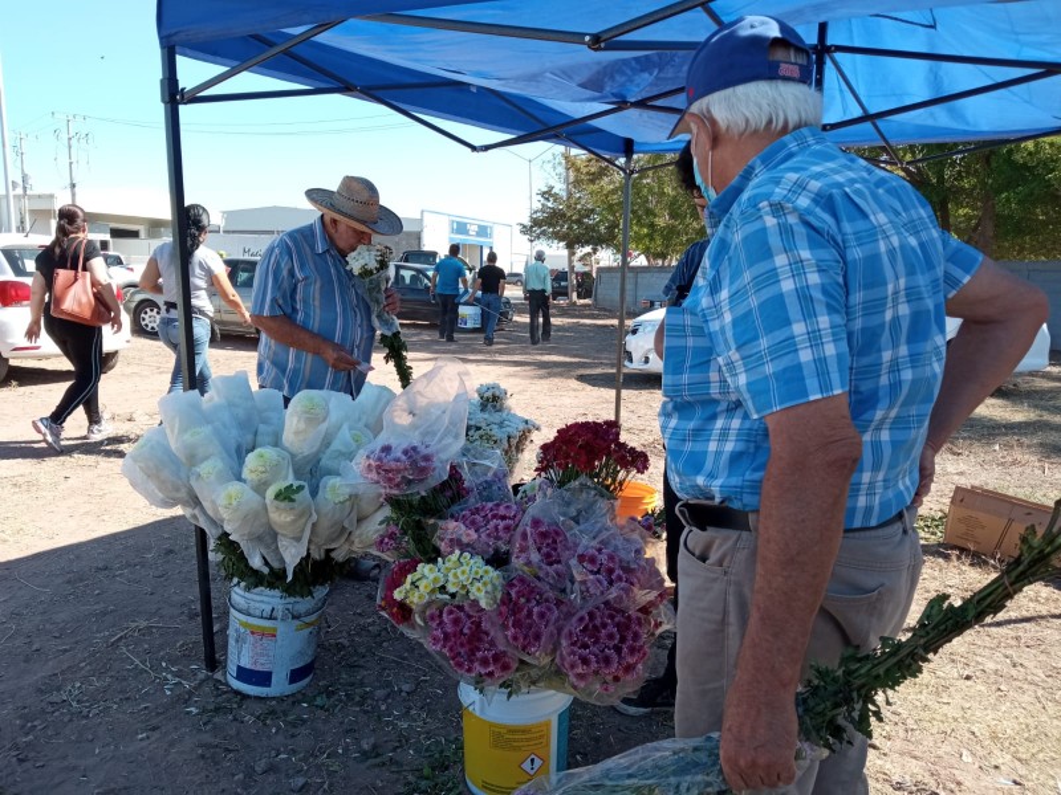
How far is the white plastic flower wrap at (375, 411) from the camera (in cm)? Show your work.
Edge pixels: (388, 387), (369, 431)
Physical size ≈ 18.5 cm
Size in pixels = sqrt((388 - 369)^2 + (431 - 387)^2) = 48 px
Focal length ≈ 790 px
Depth = focal length * physical size / size in pixels = 790 * 18.5 / 48 = 304.5 cm
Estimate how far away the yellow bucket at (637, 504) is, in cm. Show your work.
Edge pixels: (616, 501), (658, 501)
Physical size ≈ 20.1 cm
Size in pixels = 658 - 616 = 42 px
Depth = focal length * physical size / size in pixels = 790 * 20.1 / 42 = 378.1 cm
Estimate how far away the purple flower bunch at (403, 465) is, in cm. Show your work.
Edge pixels: (360, 467), (437, 467)
Physical size ≈ 22.5 cm
Size in pixels = 437 - 360 = 77 px
Depth = focal length * physical size / size in pixels = 790 * 22.5 / 77 = 230.8 cm
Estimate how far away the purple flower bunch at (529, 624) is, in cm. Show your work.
Edge pixels: (544, 584), (520, 656)
Physical size ≈ 18.9 cm
Size in pixels = sqrt((544 - 520)^2 + (656 - 584)^2) = 76 px
Depth = focal length * physical size / size in pixels = 790 * 18.9 / 76 = 196.5 cm
